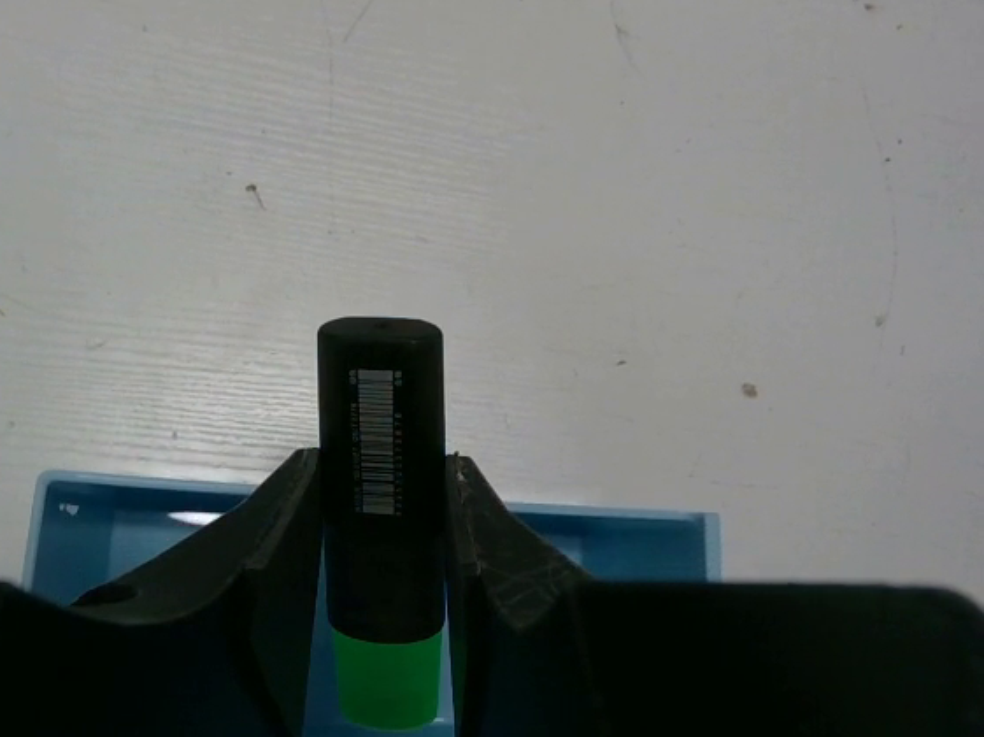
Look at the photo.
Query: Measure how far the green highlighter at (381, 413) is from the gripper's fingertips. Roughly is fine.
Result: 0.02 metres
